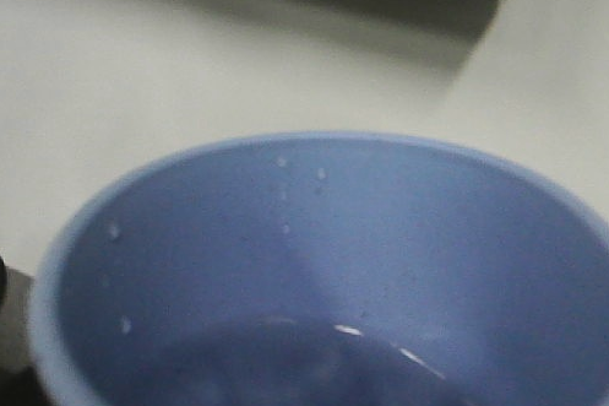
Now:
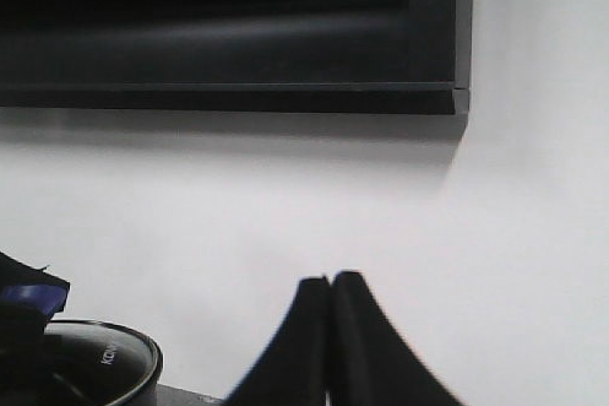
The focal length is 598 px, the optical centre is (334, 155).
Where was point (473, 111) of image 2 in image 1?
[507, 2]
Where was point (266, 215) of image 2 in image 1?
[206, 91]
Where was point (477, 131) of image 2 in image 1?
[506, 33]
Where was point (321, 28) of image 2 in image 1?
out of view
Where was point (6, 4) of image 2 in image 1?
out of view
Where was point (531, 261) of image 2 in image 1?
hidden
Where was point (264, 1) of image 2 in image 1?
out of view
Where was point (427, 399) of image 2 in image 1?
on the gripper
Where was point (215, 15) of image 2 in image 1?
out of view
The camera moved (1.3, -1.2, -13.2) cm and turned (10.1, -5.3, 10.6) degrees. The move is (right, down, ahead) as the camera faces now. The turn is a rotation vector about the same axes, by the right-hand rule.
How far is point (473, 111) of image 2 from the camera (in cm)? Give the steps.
Same point in image 1: (507, 2)
Lens distortion: small
Corrected for the turn = (507, 2) rotated by (-10.1, 5.3, -10.6) degrees = (540, 73)
Shift in x = 540 − 473 = 67 px
Pixels from centre = 540 − 334 = 206 px
Depth = (focal length × move right − pixels from centre × move ahead) / shift = (598 × 1.3 − 206 × (-13.2)) / 67 = (777.4 − (-2719.2)) / 67 = 3496.6 / 67 = 52.2 cm
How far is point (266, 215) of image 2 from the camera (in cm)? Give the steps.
Same point in image 1: (206, 91)
Lens distortion: small
Corrected for the turn = (206, 91) rotated by (-10.1, 5.3, -10.6) degrees = (263, 216)
Shift in x = 263 − 266 = -3 px, too small to triangulate
Estimated depth ≈ 59.9 cm
